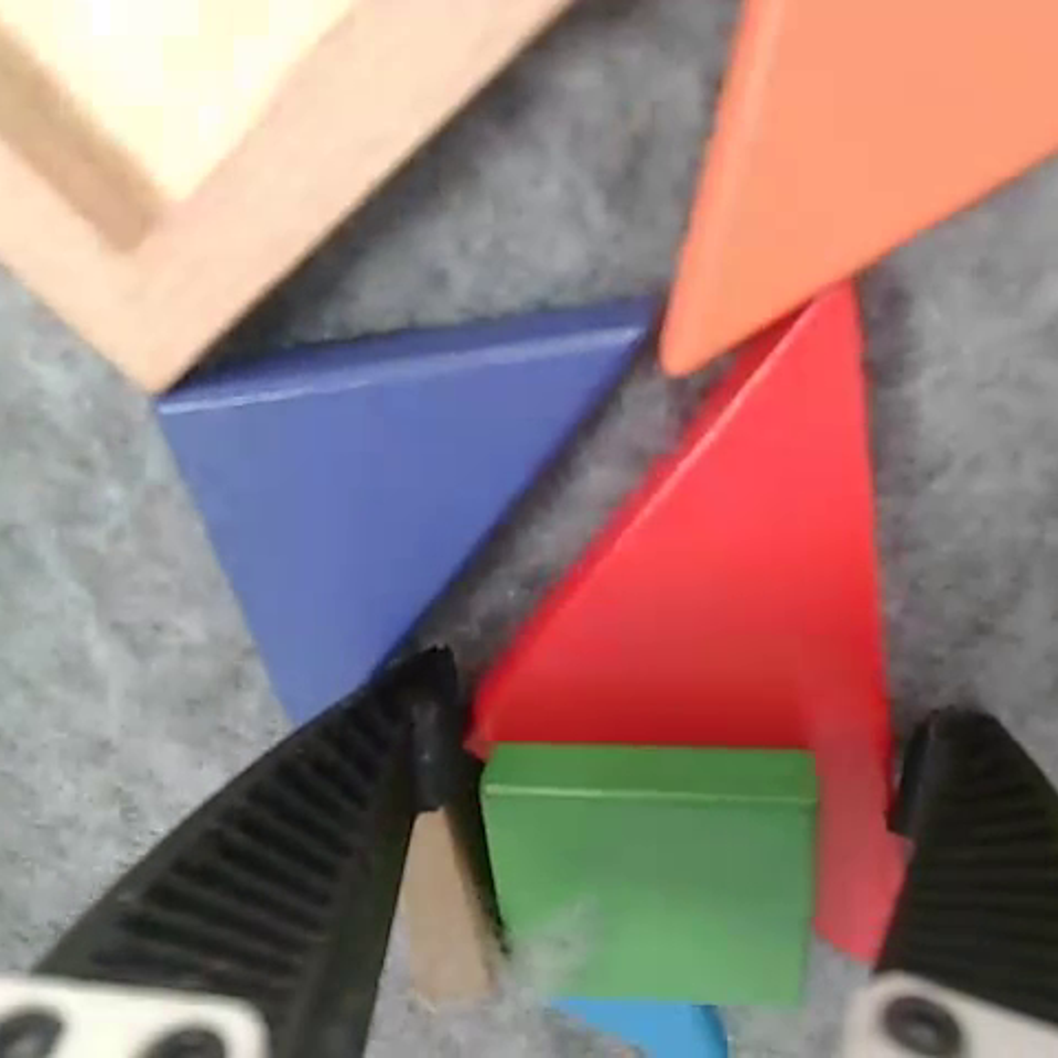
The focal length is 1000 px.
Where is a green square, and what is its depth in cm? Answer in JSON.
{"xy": [646, 871], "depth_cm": 11.6}
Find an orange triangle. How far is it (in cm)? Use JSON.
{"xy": [915, 109], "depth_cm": 7.5}
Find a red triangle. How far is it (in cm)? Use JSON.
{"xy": [737, 574], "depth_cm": 10.2}
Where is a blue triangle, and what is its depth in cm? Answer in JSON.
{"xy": [375, 474], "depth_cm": 10.2}
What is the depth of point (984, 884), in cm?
8.8
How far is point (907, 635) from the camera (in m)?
0.112
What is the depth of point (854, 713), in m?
0.109
